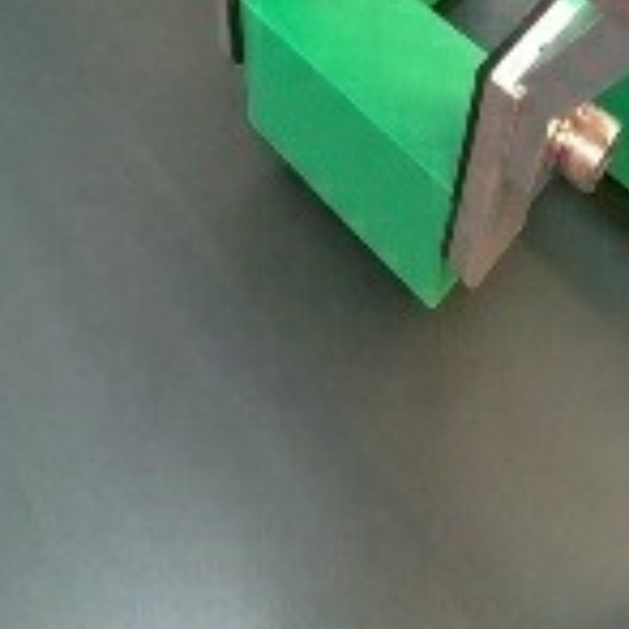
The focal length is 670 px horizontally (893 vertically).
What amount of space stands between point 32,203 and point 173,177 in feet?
0.118

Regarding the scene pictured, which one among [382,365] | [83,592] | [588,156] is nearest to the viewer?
[588,156]

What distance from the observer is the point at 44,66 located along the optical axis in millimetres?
190

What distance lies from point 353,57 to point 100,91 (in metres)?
0.079

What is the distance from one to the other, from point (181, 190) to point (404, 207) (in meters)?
0.061

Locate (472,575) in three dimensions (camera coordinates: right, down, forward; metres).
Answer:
(0.031, 0.038, 0.134)

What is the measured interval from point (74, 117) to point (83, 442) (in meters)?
0.074

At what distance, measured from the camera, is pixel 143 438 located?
144 millimetres

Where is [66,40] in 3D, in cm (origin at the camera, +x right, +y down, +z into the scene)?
(-7.3, -6.1, 19.4)

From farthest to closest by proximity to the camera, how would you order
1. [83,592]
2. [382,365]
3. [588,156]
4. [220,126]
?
[220,126] → [382,365] → [83,592] → [588,156]

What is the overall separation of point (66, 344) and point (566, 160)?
0.362ft

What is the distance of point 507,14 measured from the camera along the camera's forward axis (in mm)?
201

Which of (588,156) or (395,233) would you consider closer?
(588,156)

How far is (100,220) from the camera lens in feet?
0.549

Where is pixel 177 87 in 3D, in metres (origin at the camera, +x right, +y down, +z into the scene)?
(-0.039, -0.048, 0.187)

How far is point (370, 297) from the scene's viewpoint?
0.523 feet

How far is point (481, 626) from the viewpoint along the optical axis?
0.130 metres

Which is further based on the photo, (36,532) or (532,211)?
(532,211)

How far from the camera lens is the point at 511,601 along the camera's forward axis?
13.2cm

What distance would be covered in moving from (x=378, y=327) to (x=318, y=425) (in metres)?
0.023

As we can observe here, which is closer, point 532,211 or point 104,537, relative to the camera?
point 104,537

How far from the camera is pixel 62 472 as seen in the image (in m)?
0.141

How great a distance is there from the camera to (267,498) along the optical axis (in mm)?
140
